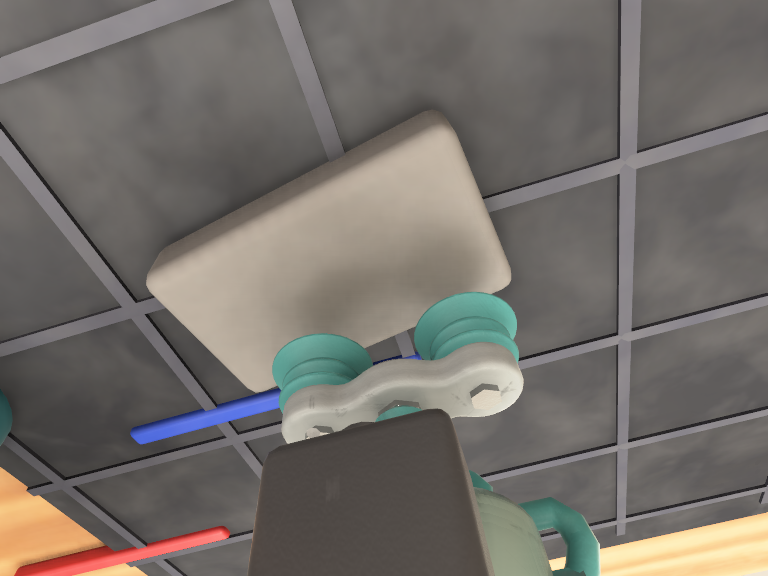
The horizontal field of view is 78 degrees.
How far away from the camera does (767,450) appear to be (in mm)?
295

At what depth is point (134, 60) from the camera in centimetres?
14.2

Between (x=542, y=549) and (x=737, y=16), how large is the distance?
0.553 feet

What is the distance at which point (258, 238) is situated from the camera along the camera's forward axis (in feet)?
0.516

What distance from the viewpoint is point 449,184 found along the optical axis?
0.152 metres

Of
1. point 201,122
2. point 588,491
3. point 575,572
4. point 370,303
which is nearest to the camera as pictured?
point 575,572

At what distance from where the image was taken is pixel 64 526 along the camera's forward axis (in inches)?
11.52

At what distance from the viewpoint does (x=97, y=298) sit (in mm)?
190

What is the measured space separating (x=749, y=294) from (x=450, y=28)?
0.185 m

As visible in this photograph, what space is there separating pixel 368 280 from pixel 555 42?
9.8 cm

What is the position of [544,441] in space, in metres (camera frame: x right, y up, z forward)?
(0.092, -0.088, 0.271)

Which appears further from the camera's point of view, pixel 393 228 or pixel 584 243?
pixel 584 243

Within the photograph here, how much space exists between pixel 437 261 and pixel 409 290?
0.051ft

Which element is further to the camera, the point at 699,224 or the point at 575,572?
the point at 699,224

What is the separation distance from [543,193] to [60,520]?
331mm

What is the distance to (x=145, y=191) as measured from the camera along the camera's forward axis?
0.545ft

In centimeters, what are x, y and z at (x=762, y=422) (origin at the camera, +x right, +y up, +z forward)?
(22.2, -7.9, 27.7)

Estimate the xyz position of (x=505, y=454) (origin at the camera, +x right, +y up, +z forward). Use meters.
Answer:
(0.071, -0.097, 0.275)

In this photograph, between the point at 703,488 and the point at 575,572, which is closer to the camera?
the point at 575,572

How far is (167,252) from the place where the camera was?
0.174 m

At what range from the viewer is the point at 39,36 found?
13.7cm

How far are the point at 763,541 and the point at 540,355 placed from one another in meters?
0.333

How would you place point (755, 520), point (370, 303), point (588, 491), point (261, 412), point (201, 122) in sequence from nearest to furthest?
point (201, 122)
point (370, 303)
point (261, 412)
point (588, 491)
point (755, 520)
